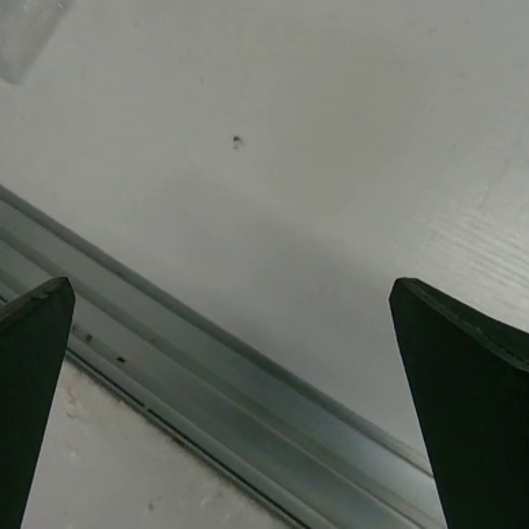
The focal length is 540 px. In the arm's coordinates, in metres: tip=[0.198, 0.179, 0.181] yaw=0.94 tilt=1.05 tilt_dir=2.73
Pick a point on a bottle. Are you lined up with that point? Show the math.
Bottle: pixel (4, 14)
Where the gripper would land if it went straight down: (347, 292)
Offset right in the image ≈ -0.280 m
Offset up in the image ≈ 0.241 m
Image right, in the arm's axes = (cos(yaw), sin(yaw)) = (cos(0.94), sin(0.94)) = (0.590, 0.808)
Image up, in the arm's axes = (-sin(yaw), cos(yaw)) = (-0.808, 0.590)
Move = offset right × image right + offset up × image up = -0.280 × (0.590, 0.808) + 0.241 × (-0.808, 0.590) = (-0.360, -0.084) m
Target = tip + move = (0.198, 0.179) + (-0.360, -0.084) = (-0.162, 0.095) m
Distance to move = √((-0.360)² + (-0.084)²) = 0.370 m
Lined up (within 0.02 m)? 0.370 ≥ 0.02, so no
